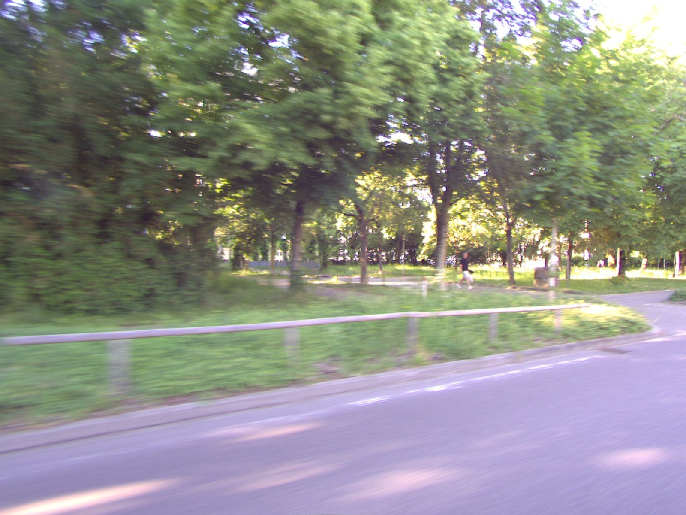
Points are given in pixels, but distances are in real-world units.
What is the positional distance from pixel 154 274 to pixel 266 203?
345 centimetres

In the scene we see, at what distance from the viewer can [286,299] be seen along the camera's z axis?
12.8 m

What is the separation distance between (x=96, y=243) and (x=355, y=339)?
7429 millimetres

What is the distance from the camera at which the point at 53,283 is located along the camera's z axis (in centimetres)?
917

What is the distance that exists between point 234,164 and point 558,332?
296 inches

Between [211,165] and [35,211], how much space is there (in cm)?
399

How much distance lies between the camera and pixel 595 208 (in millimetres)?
10599

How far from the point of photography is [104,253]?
931 centimetres

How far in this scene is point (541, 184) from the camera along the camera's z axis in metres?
9.29

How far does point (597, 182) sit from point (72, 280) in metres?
11.8

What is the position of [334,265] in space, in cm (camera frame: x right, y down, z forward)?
(-87, 74, 4162)

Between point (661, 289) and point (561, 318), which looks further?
point (661, 289)

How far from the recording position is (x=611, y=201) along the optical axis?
10432 mm

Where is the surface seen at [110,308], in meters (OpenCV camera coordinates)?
(-5.32, 1.12, 9.50)

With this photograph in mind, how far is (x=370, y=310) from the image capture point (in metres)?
8.37

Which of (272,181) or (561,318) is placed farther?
(272,181)

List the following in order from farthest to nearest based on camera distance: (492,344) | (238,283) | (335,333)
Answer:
(238,283)
(492,344)
(335,333)

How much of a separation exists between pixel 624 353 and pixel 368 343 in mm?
5052

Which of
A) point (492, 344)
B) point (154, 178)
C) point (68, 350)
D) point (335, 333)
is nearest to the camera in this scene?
point (68, 350)

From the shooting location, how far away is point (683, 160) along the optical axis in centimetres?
1651

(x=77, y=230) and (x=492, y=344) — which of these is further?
(x=77, y=230)

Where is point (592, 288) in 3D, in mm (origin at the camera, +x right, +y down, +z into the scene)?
(11785, 1424, 20328)

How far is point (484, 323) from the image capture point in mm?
8472
